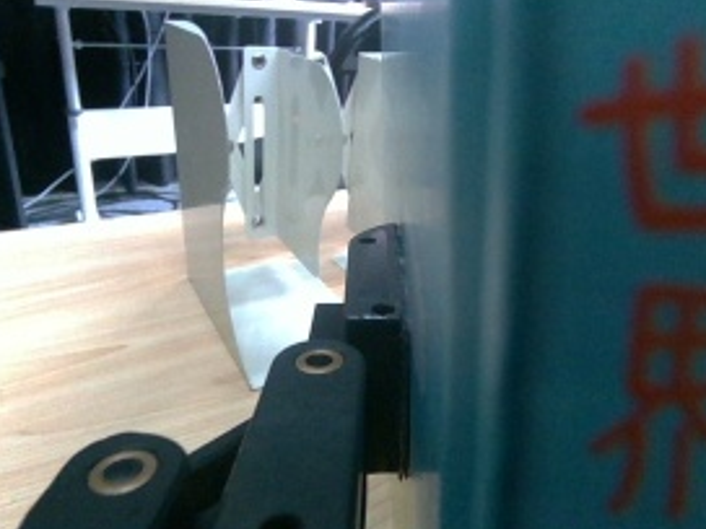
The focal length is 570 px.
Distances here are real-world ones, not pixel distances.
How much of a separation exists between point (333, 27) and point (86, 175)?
3.060 ft

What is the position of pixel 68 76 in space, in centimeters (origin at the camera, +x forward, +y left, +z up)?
(160.3, 80.1, 53.2)

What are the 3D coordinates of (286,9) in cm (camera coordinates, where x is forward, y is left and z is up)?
(148.7, 17.5, 67.9)

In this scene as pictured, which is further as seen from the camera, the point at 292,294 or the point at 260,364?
the point at 292,294

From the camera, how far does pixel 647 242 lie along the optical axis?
4.0 centimetres

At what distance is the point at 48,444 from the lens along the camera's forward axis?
0.262 meters

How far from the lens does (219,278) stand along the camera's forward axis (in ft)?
1.052

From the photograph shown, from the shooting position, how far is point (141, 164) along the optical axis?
2.122 metres

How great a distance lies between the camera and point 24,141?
68.12 inches

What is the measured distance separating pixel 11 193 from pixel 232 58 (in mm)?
850

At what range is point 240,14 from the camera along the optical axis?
56.08 inches

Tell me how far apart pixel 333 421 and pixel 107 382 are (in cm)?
26.8

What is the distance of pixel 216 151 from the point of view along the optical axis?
289 mm

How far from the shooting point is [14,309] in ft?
1.162

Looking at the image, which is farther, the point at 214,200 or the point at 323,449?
the point at 214,200

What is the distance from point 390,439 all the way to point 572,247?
0.204ft

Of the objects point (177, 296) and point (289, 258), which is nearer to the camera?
point (177, 296)

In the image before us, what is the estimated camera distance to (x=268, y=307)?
0.377 m

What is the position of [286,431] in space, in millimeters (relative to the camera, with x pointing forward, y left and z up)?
(68, 8, -20)

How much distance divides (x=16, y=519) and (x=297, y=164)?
0.252 meters

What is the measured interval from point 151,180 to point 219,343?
195.9 cm

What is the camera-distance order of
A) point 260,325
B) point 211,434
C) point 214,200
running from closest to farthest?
point 211,434 → point 214,200 → point 260,325

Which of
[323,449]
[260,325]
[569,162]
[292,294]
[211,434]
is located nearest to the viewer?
[569,162]
